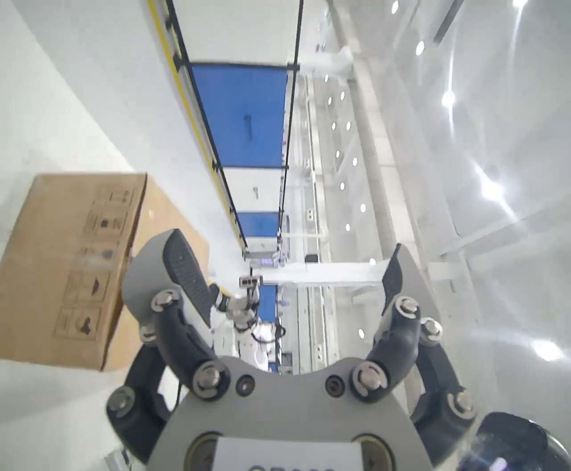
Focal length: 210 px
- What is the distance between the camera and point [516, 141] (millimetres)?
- Approximately 3112 mm
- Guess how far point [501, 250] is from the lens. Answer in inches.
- Approximately 137.1 in
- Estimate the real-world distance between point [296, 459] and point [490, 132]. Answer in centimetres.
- Approximately 529.4 cm
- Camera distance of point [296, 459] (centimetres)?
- Approximately 4.6 cm
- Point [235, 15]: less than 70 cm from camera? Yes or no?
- No
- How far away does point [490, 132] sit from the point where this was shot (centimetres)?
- Approximately 352.1 cm
